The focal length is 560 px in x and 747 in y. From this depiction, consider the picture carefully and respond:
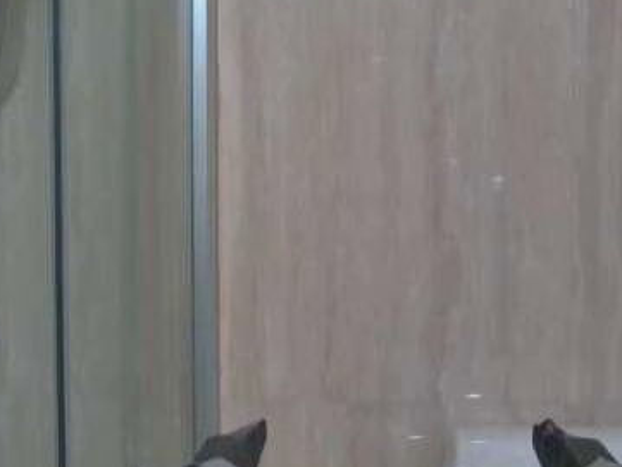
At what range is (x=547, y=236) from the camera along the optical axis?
0.845 metres

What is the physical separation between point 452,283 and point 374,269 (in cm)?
12.2

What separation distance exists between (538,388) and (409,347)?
208mm

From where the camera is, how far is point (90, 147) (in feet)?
1.919

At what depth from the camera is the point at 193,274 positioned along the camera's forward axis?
830 mm

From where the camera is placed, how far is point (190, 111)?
0.846 m

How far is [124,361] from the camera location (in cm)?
66.5

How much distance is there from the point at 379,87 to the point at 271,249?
0.253 metres

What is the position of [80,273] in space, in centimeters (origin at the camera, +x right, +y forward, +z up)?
(-21.6, 55.8, -2.9)

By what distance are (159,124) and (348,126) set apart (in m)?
0.278

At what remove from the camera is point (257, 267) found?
879mm

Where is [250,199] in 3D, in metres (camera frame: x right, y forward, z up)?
(-0.092, 0.885, 0.039)

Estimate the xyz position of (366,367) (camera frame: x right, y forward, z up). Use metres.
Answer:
(0.084, 0.855, -0.155)

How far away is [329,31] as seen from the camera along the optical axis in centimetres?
89.0

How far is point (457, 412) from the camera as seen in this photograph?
83.9 cm

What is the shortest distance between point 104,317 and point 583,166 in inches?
27.46

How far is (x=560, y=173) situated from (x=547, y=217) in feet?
0.190

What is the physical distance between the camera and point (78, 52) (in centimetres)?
56.2
